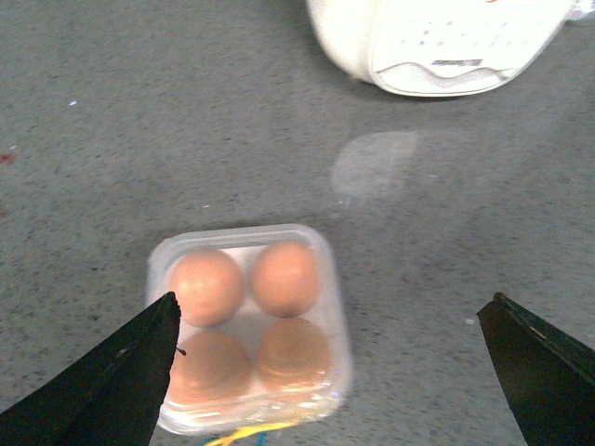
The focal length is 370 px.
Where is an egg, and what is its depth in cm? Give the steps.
Location: (207, 278)
Edges: (193, 252), (223, 320)
Apparent size = √((223 − 193)² + (320 − 252)²) = 74 px
Real size ≈ 3.9 cm
Distance = focal length × real size / apparent size = 370 × 3.9 / 74 = 19.5 cm
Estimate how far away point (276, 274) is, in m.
0.200
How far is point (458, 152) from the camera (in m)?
0.341
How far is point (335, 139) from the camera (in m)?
0.330
